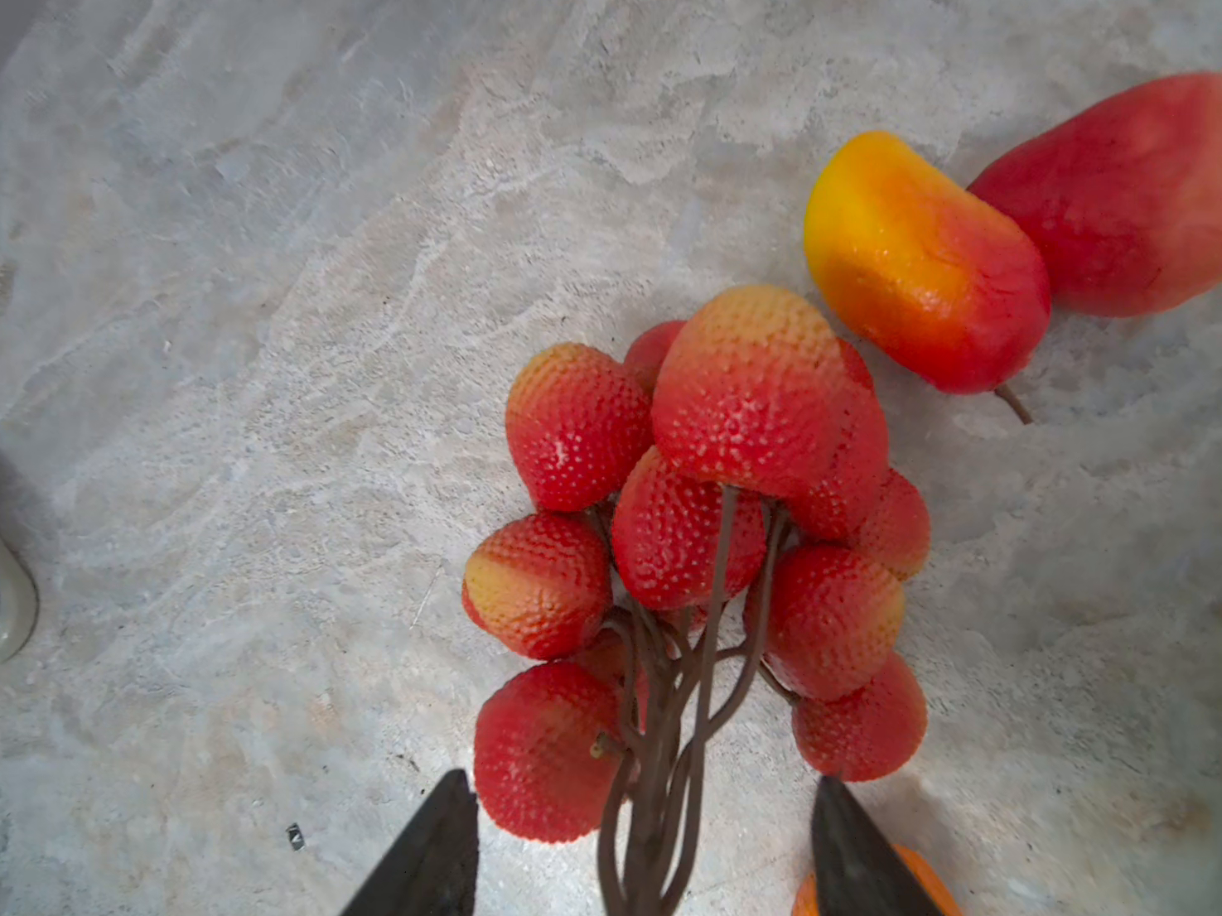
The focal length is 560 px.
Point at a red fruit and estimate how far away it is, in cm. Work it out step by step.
Position in the image: (579, 406)
Opposite edges: (512, 456), (641, 390)
Size in the image = √((641 - 512)² + (456 - 390)²) = 145 px
Real size ≈ 3.8 cm
Depth = focal length × real size / size in the image = 560 × 3.8 / 145 = 14.7 cm
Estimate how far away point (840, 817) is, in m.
0.08
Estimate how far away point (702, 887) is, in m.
0.18
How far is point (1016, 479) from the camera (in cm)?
18.0
